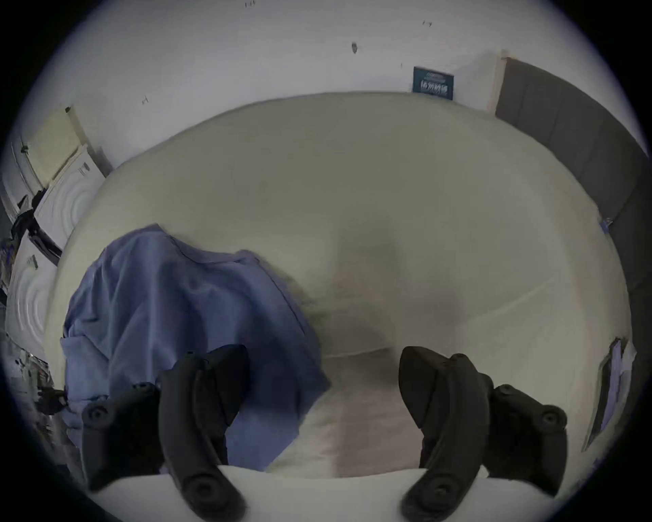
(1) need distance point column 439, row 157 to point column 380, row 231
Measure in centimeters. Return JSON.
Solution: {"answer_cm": 17.6}
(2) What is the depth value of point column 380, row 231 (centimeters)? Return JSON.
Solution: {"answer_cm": 15.7}
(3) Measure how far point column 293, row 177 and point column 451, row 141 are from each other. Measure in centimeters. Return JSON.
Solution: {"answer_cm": 28.0}
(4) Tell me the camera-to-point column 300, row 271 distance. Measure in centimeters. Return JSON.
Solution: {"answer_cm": 14.5}
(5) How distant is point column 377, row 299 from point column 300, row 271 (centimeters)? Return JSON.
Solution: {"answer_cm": 6.0}
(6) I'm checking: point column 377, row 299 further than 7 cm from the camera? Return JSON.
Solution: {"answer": true}
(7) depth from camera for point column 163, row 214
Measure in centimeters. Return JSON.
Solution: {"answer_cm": 21.3}
